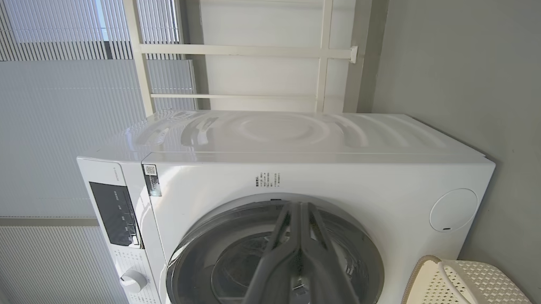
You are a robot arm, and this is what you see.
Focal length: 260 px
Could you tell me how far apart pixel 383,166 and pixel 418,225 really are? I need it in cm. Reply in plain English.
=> Close to 17.1 cm.
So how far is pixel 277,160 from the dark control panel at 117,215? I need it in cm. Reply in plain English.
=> It's about 32.5 cm.
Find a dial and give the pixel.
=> 133,280
